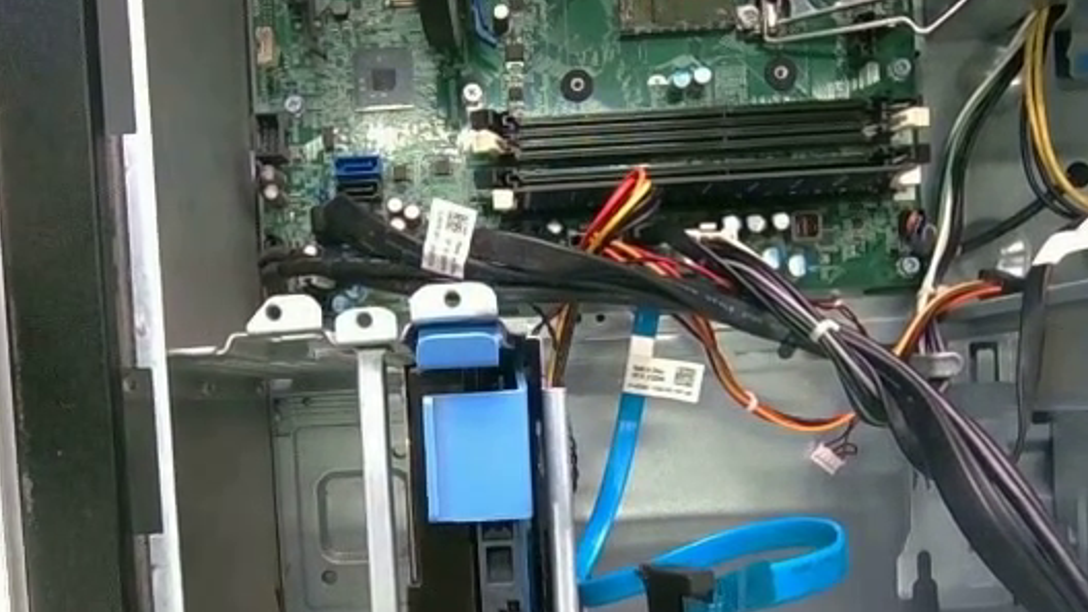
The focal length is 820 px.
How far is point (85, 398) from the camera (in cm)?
14.9
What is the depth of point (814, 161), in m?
0.288
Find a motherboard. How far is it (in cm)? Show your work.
Pixel: (489, 64)
Edges: (256, 105), (911, 105)
Apparent span = 911 - 256 = 655 px
True span ~ 23.6 cm
Depth = focal length * true span / apparent span = 820 * 23.6 / 655 = 29.5 cm
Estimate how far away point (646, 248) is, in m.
0.264
